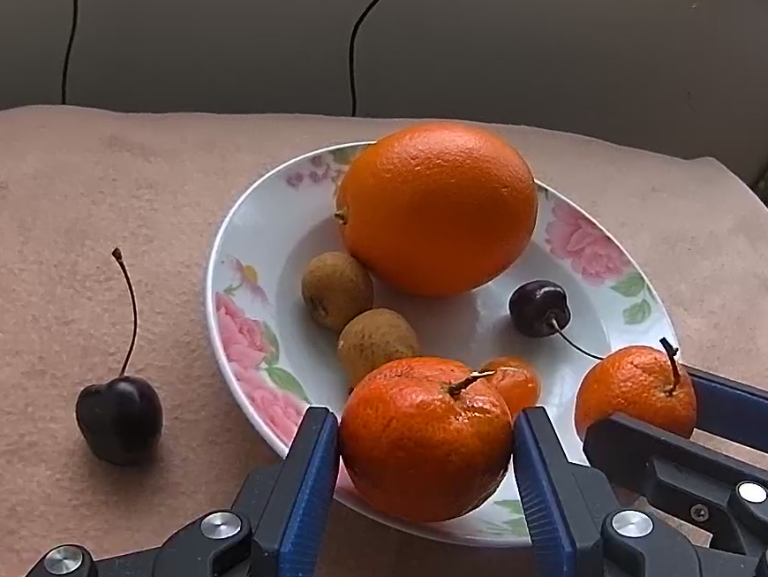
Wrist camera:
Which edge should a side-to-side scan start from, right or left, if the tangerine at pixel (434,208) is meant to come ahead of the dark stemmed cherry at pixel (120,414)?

right

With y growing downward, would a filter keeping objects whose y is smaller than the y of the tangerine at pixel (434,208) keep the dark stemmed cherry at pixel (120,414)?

no

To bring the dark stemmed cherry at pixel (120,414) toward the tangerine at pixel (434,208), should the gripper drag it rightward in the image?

yes

